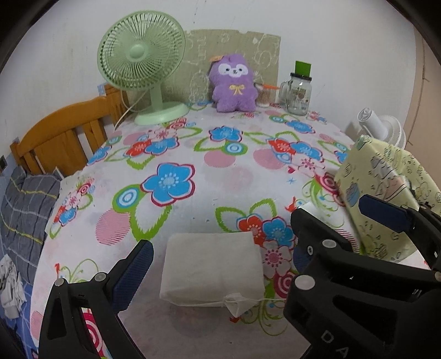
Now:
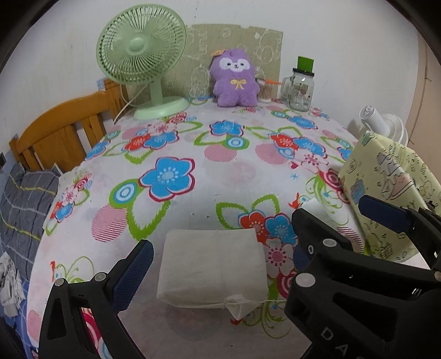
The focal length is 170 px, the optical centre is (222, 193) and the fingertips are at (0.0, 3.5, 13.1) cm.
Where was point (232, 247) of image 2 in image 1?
[230, 249]
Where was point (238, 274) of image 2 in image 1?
[236, 274]
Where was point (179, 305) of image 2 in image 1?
[181, 304]
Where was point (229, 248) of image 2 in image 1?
[228, 250]
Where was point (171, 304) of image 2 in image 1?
[174, 303]
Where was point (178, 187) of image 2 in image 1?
[179, 192]
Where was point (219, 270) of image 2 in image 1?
[218, 271]
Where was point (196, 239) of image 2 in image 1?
[196, 242]
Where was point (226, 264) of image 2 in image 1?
[225, 265]
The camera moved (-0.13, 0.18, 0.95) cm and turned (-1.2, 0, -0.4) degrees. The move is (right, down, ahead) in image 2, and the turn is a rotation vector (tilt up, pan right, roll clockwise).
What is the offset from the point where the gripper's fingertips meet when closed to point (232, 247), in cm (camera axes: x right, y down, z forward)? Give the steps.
Match in image 1: (230, 249)
Lens distortion: small
With the camera's turn undone = (230, 249) rotated by (1.2, 0, 0.4) degrees = (230, 245)
Parallax in x = 230 − 232 = -2 px, too small to triangulate
Estimated depth ≈ 14.1 cm
Right of the camera = (x − centre x) × depth ÷ focal length = (232 − 222) × 14.1 ÷ 170 = 0.8 cm
Down from the camera = (y − centre y) × depth ÷ focal length = (247 − 193) × 14.1 ÷ 170 = 4.5 cm
Offset = (right, down, depth) − fingertips = (0.8, 4.5, 14.1) − (0.0, 3.5, 13.1) = (0.8, 1.0, 1.0) cm
Between the fingers? maybe
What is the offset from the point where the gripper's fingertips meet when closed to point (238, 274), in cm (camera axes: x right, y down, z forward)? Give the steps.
Match in image 1: (236, 274)
Lens distortion: small
With the camera's turn undone = (236, 274) rotated by (1.2, 0, 0.4) degrees = (235, 270)
Parallax in y = 270 − 274 = -4 px, too small to triangulate
Estimated depth ≈ 11.7 cm
Right of the camera ≈ 1.2 cm
Down from the camera ≈ 6.1 cm
Offset = (right, down, depth) − fingertips = (1.2, 6.1, 11.7) − (0.0, 3.5, 13.1) = (1.2, 2.6, -1.4) cm
Between the fingers? no
